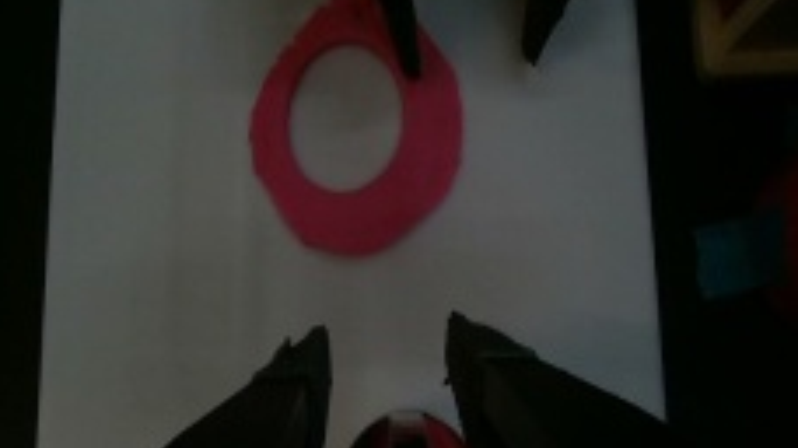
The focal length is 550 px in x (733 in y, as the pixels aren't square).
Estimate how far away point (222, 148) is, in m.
0.235
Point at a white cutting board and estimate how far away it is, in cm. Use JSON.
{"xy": [173, 278], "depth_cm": 22.9}
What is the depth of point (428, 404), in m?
0.217
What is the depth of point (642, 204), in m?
0.223
